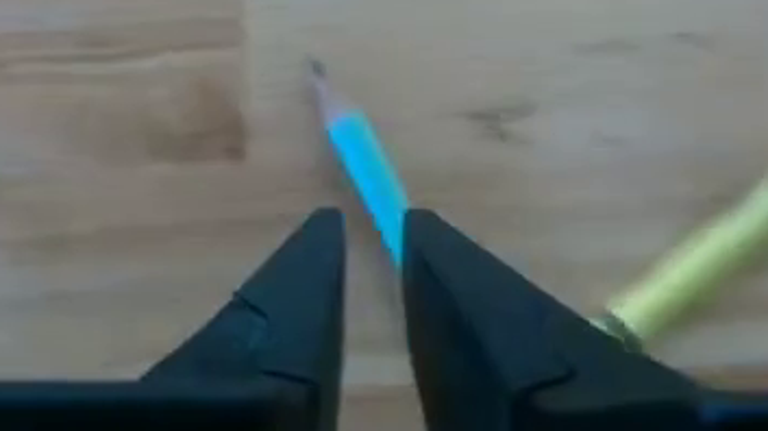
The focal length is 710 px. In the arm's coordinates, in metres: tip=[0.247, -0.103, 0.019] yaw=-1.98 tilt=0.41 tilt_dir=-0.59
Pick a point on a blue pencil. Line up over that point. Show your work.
Blue pencil: at (360, 168)
Where the gripper would land: (359, 230)
Gap right in the image ~ 0.000 m
Gap up in the image ~ 0.012 m
Image right, in the arm's axes = (cos(yaw), sin(yaw)) = (cos(-1.98), sin(-1.98)) = (-0.398, -0.917)
Image up, in the arm's axes = (-sin(yaw), cos(yaw)) = (0.917, -0.398)
Move = gap right * image right + gap up * image up = 0.000 * (-0.398, -0.917) + 0.012 * (0.917, -0.398) = (0.011, -0.005) m
New position = tip + move = (0.247, -0.103) + (0.011, -0.005) = (0.258, -0.108) m
Length of the move = sqrt(0.011**2 + (-0.005)**2) = 0.012 m
Lined up to begin with (within 0.02 m)? 0.012 < 0.02, so yes
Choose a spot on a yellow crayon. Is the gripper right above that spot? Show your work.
Yellow crayon: at (751, 220)
Where the gripper would land: (359, 230)
Gap right in the image ~ 0.077 m
Gap up in the image ~ 0.002 m
Image right, in the arm's axes = (cos(yaw), sin(yaw)) = (cos(-1.98), sin(-1.98)) = (-0.398, -0.917)
Image up, in the arm's axes = (-sin(yaw), cos(yaw)) = (0.917, -0.398)
Move = gap right * image right + gap up * image up = 0.077 * (-0.398, -0.917) + 0.002 * (0.917, -0.398) = (-0.029, -0.071) m
New position = tip + move = (0.247, -0.103) + (-0.029, -0.071) = (0.218, -0.174) m
Length of the move = sqrt((-0.029)**2 + (-0.071)**2) = 0.077 m
Lined up (within 0.02 m)? 0.077 >= 0.02, so no
